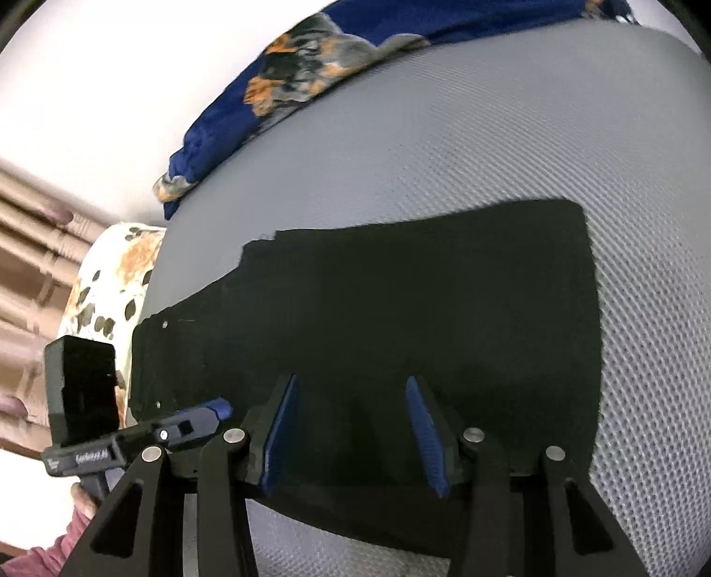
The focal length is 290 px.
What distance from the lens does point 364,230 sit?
0.22m

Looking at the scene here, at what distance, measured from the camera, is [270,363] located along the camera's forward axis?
0.22 meters

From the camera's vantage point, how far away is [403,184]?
220mm

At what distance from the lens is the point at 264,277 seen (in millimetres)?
261

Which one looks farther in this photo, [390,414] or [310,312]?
[310,312]

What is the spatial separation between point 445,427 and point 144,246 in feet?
2.69

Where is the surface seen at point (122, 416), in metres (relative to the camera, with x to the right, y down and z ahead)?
(-0.515, 0.274, 0.434)

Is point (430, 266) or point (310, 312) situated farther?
point (310, 312)

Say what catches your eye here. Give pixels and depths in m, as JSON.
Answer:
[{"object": "floral pillow", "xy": [114, 288], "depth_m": 0.543}, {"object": "blue floral blanket", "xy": [315, 82], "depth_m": 0.345}]

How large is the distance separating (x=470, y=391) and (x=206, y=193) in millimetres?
562

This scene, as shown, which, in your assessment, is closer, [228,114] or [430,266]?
[430,266]

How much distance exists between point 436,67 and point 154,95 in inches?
22.20

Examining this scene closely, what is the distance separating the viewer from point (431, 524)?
11.4cm

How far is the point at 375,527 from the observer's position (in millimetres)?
128

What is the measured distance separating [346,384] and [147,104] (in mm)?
699

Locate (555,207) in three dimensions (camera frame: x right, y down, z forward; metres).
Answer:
(0.124, -0.052, 0.143)

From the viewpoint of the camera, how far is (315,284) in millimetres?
225

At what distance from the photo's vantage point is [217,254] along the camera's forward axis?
36.3 cm
